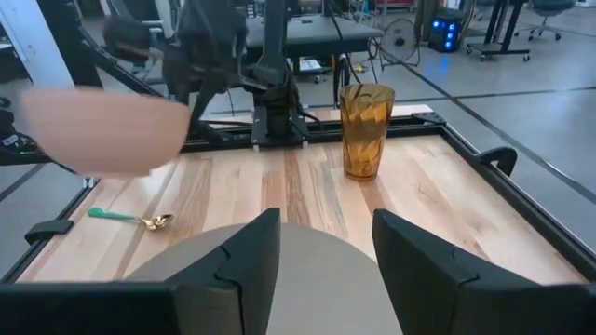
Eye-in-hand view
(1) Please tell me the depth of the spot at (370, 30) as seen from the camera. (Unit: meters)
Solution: It's roughly 1.020 meters from the lens.
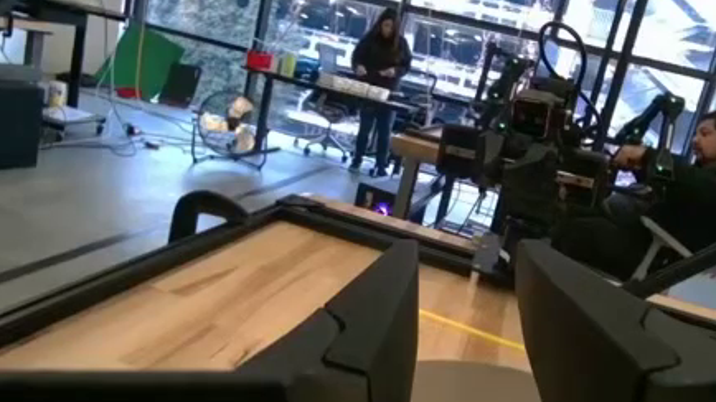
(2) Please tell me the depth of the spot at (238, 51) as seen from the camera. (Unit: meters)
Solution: It's roughly 5.129 meters from the lens.
